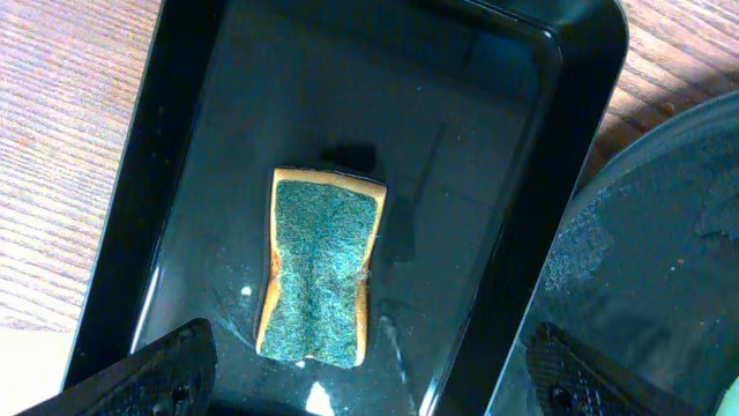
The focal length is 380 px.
Input: Quick check: how far is the point at (261, 32) from the point at (170, 253)? Give it in centimetres. Leave out the unit.
Output: 12.3
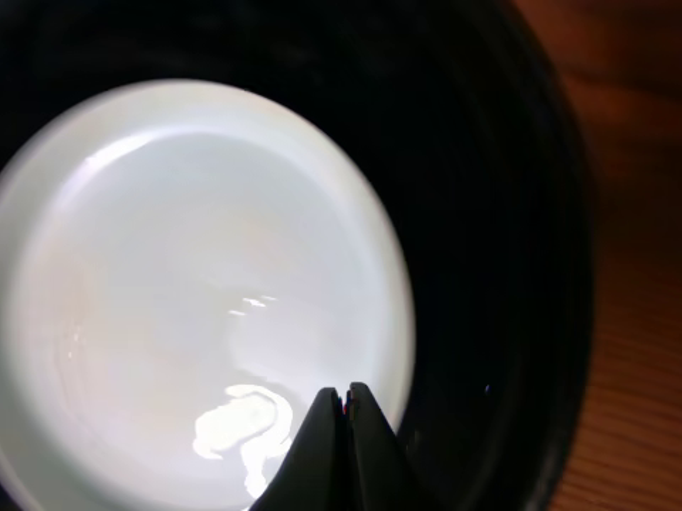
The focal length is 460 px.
Input: Quick check: how far is the point at (53, 47) from the point at (516, 396)? Give it in centimetres. Leave out the unit.
Output: 25.5
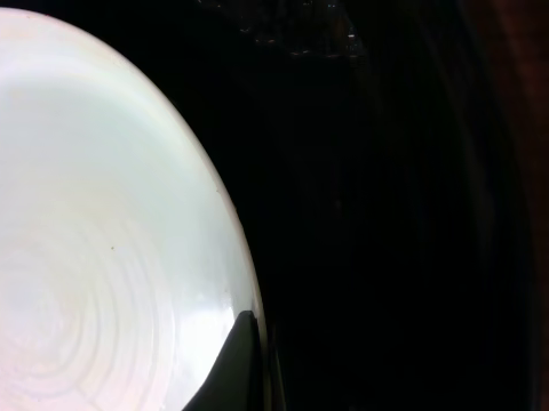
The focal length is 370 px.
Input: Quick check: how far is the point at (141, 101) from the point at (469, 89)? Give it in centimetres. Leave out the unit.
Output: 8.8
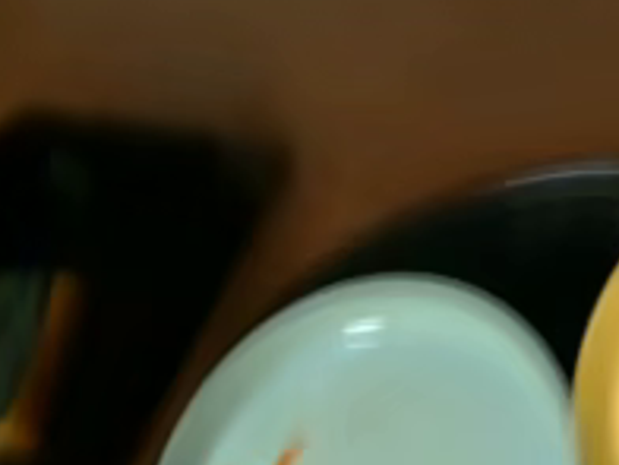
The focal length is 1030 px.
Input: Quick check: how far is the point at (77, 4) from the point at (42, 102)? Give it in centimetres. Leave out the unit.
Output: 9.5
